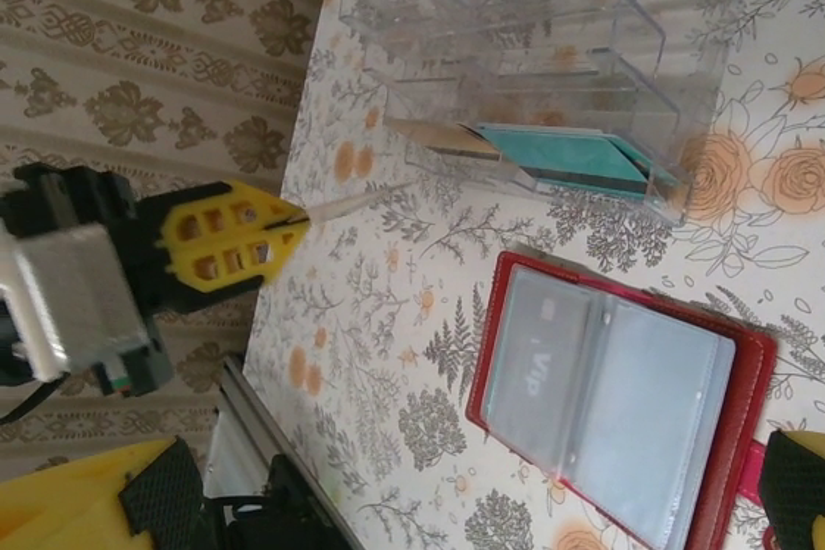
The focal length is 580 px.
TCP lateral offset to the red wallet - Right: 10.8 centimeters.
forward reach from the gripper tips to the red wallet - 11.2 centimeters.
